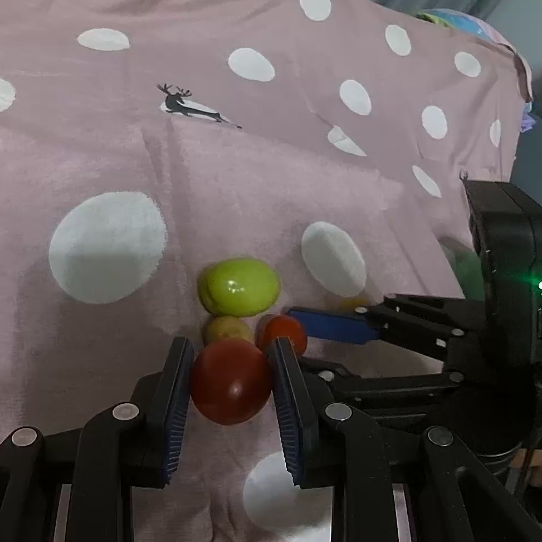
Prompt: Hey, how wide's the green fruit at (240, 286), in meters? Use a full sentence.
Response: The green fruit at (240, 286) measures 0.032 m across.

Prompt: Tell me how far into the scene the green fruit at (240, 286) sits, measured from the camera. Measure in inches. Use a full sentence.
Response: From where the picture was taken, the green fruit at (240, 286) is about 7.2 in away.

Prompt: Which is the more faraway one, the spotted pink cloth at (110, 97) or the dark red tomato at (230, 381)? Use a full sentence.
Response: Of the two, the spotted pink cloth at (110, 97) and the dark red tomato at (230, 381), the farther is the spotted pink cloth.

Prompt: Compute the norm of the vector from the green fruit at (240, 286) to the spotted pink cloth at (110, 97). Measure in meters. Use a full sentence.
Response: The green fruit at (240, 286) and the spotted pink cloth at (110, 97) are 0.218 m apart.

